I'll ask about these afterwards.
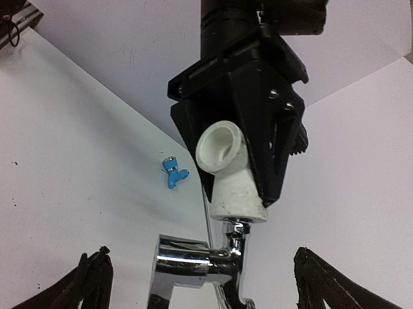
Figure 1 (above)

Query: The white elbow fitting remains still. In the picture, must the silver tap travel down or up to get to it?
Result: up
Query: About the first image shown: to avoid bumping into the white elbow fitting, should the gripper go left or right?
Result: left
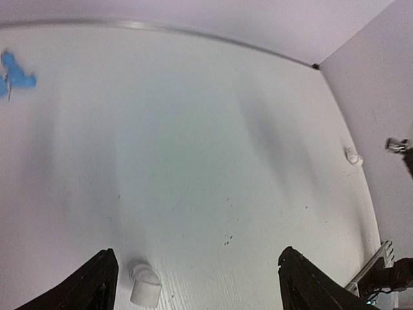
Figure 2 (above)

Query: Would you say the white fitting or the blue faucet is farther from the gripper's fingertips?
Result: blue faucet
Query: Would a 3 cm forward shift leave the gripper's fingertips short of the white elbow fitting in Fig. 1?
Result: Yes.
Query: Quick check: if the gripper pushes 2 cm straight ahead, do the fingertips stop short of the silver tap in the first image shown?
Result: No.
